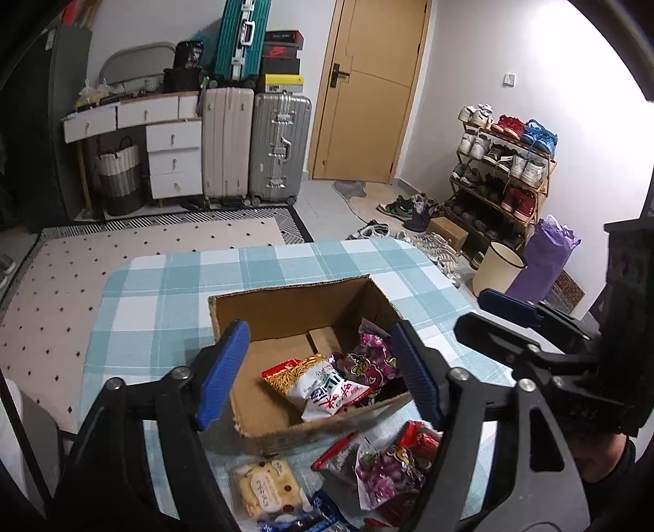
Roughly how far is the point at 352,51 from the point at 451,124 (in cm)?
133.3

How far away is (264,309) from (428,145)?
10.067 ft

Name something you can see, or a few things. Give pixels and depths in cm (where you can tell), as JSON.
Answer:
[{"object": "checked counter", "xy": [164, 295], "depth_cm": 40.0}, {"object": "cardboard box", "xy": [294, 305], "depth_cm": 33.9}, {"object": "purple snack bag", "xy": [370, 360], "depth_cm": 30.3}, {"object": "biscuit pack", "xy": [268, 487]}]

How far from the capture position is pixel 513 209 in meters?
1.497

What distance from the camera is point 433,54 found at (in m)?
2.233

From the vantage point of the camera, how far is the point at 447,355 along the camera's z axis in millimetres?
392

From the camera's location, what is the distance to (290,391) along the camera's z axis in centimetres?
27.0

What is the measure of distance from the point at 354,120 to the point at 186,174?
1885mm

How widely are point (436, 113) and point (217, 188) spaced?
8.384ft

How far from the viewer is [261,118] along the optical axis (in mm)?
1520

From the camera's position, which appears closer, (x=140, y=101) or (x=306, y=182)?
(x=140, y=101)

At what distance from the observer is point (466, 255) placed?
1.898m

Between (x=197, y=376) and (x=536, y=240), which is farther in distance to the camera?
(x=536, y=240)

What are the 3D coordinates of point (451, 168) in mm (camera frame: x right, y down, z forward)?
(1384, -975, 2411)

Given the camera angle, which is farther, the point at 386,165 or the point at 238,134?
the point at 386,165

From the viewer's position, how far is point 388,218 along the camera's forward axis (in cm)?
218.8

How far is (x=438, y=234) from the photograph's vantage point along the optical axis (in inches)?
72.30

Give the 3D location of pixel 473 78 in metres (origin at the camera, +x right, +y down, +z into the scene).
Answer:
(1.578, -1.893, 1.821)
